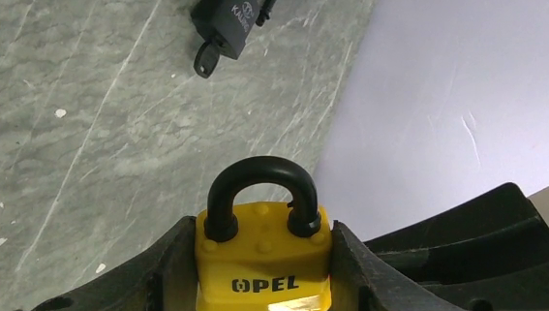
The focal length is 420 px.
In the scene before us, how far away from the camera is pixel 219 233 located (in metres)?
0.125

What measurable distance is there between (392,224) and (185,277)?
663 millimetres

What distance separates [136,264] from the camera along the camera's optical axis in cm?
10.0

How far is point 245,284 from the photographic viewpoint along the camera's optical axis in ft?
0.415

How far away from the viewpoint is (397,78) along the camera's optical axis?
689 mm

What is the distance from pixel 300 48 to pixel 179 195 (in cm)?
22.3

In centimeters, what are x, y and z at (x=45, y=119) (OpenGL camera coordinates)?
(-14.5, 2.2, -26.9)

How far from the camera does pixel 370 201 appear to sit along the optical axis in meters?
0.741

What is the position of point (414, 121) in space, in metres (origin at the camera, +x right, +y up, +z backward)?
(0.231, 0.055, -0.682)

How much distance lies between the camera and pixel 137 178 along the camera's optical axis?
1.191 ft

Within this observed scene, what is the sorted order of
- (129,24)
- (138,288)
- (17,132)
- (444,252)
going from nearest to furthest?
(138,288) < (444,252) < (17,132) < (129,24)

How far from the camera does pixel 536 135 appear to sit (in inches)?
23.41

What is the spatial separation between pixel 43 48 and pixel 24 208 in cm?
10.9

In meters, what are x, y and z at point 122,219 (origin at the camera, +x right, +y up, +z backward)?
(-0.134, -0.057, -0.370)

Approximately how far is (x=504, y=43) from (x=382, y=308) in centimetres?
64.5

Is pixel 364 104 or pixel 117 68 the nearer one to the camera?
pixel 117 68

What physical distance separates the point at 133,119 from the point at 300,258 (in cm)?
24.5

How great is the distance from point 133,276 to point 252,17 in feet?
0.992

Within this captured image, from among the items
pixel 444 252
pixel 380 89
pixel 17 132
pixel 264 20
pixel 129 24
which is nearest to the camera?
pixel 444 252

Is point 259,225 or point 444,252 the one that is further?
point 444,252

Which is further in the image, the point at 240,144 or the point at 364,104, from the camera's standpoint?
the point at 364,104

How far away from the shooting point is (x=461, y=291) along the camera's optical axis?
171 millimetres

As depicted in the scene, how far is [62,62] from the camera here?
263mm
